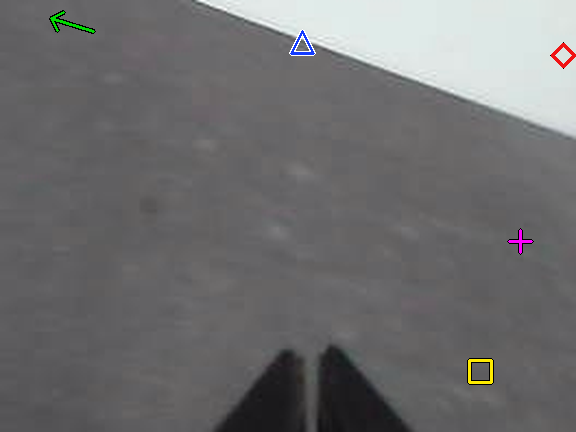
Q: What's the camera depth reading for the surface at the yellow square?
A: ~554 millimetres.
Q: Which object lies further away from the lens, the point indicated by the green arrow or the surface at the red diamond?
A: The surface at the red diamond.
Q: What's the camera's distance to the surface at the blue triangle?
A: ~790 millimetres.
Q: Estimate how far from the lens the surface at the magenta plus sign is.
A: ~684 millimetres.
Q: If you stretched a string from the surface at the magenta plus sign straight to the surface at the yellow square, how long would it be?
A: ~156 millimetres.
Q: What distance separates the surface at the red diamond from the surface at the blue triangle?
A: ~218 millimetres.
